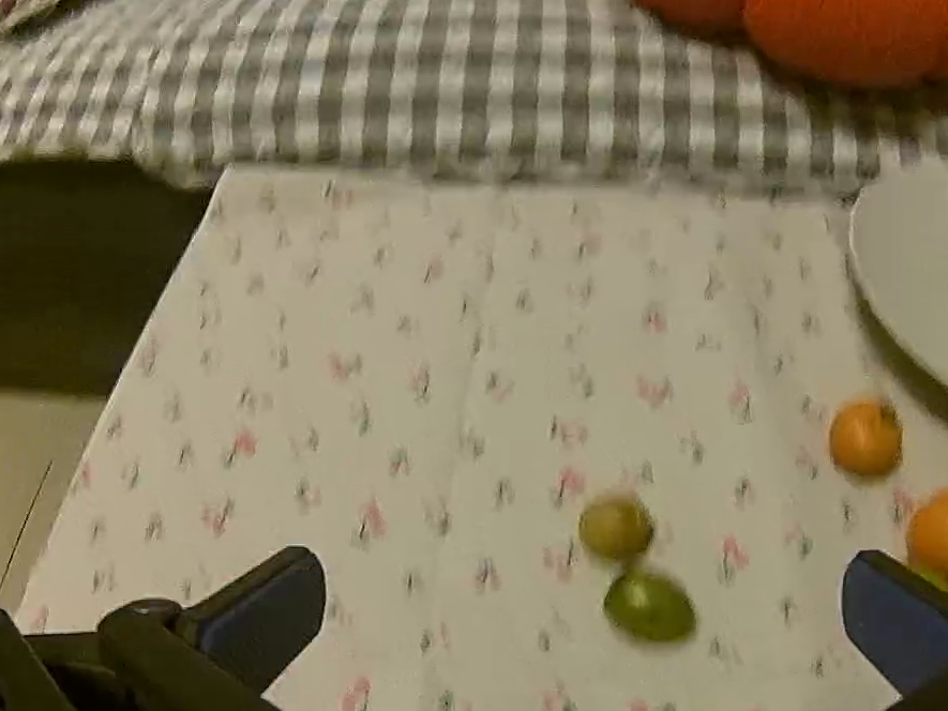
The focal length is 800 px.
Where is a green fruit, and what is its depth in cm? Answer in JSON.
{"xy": [649, 608], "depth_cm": 28.8}
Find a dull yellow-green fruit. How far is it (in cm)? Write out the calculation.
Location: (617, 528)
Edge pixels: (577, 528), (652, 528)
Size in pixels = 652 - 577 = 75 px
Real size ≈ 3.0 cm
Distance from the camera = focal length × real size / size in pixels = 800 × 3.0 / 75 = 32.0 cm
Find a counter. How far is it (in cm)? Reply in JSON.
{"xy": [403, 335], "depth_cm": 39.6}
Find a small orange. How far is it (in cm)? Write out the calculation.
Location: (866, 439)
Edge pixels: (865, 398), (865, 479)
Size in pixels = 479 - 398 = 81 px
Real size ≈ 3.6 cm
Distance from the camera = focal length × real size / size in pixels = 800 × 3.6 / 81 = 35.6 cm
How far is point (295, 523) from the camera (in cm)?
32.3
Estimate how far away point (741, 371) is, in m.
0.383
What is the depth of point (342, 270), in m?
0.426
